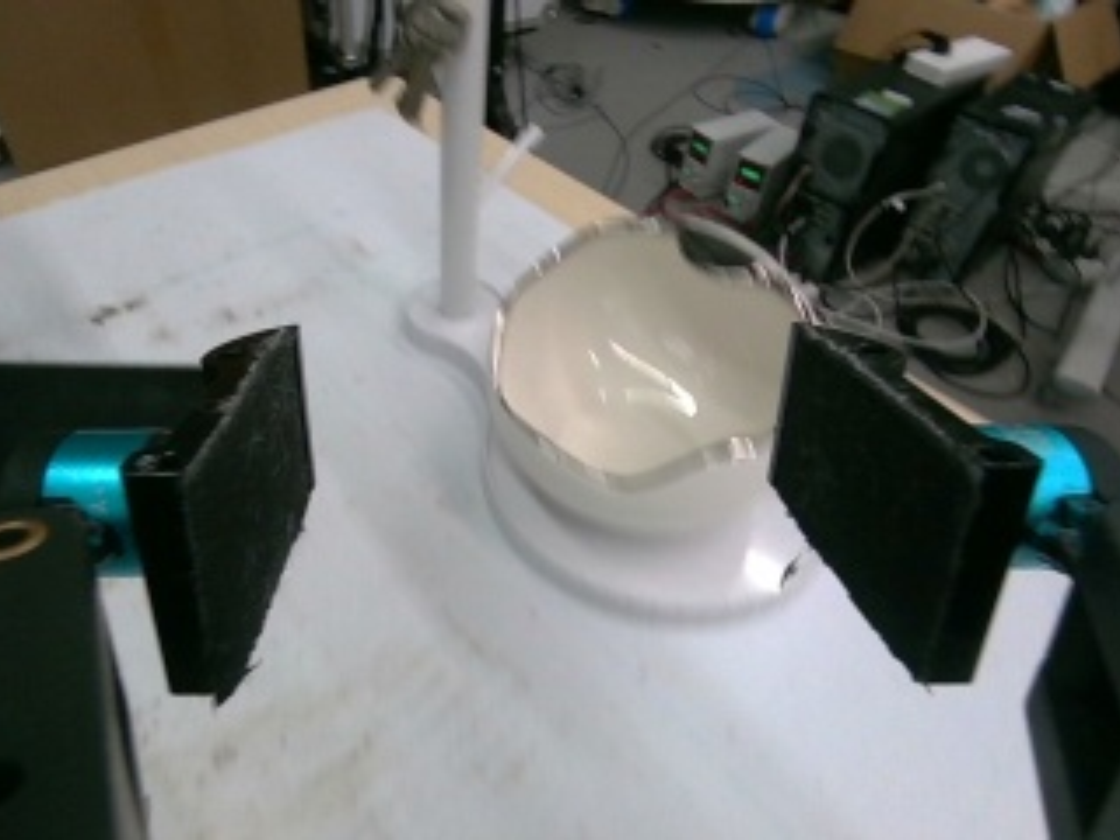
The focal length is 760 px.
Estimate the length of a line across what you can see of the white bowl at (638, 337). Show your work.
Physical size ≈ 12.5 cm
Edge pixels: (602, 522), (674, 229)
Size in the image = √((674 − 602)² + (522 − 229)²) = 302 px
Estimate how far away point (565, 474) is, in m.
0.29
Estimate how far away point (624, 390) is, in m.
0.36
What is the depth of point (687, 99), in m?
2.20
